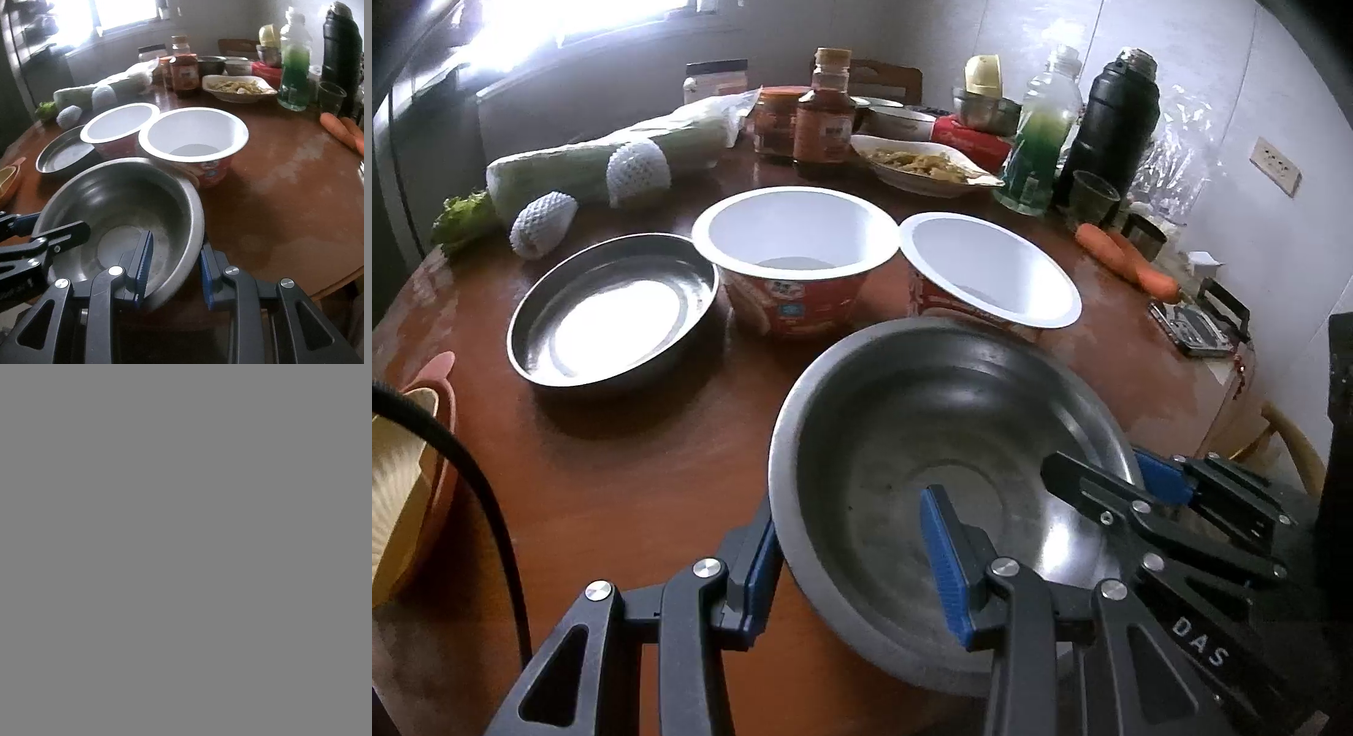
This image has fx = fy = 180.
Work out how far the steel bowl at (126, 199) is from the camera's viewpoint. No need to be exact. Answer in a sentence. The distance between the lens and the steel bowl at (126, 199) is 17 centimetres.
Work out how far the round wooden table at (297, 187) is from the camera's viewpoint. No need to be exact. Answer in a sentence. The distance between the lens and the round wooden table at (297, 187) is 18 centimetres.
Work out how far pixel (160, 135) is from the camera's viewpoint. No need to be exact. Answer in a sentence. The distance between the lens and pixel (160, 135) is 20 centimetres.
Work out how far pixel (46, 166) is from the camera's viewpoint. No need to be exact. Answer in a sentence. The distance between the lens and pixel (46, 166) is 26 centimetres.
Work out how far pixel (292, 212) is from the camera's viewpoint. No need to be exact. Answer in a sentence. The distance between the lens and pixel (292, 212) is 16 centimetres.
